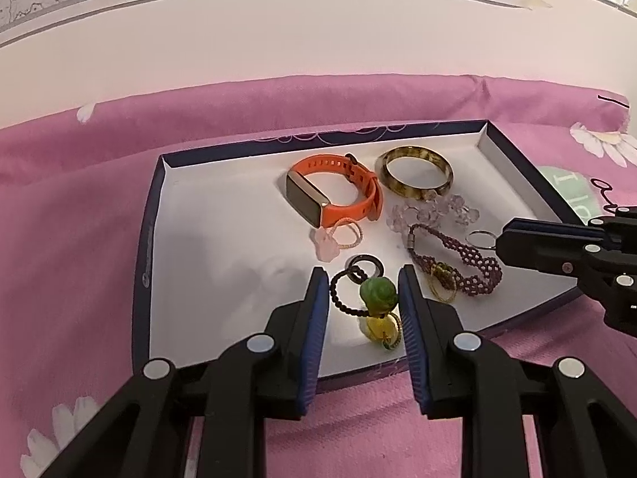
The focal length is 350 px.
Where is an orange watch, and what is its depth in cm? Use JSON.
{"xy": [302, 195], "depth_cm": 23.2}
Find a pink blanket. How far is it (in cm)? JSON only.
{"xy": [359, 458], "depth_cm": 13.0}
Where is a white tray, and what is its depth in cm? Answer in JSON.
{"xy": [230, 248], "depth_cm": 21.5}
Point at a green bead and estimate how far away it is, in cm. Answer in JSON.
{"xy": [378, 292], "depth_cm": 12.1}
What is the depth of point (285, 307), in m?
0.10
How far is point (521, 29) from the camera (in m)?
0.36
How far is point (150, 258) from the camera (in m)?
0.18
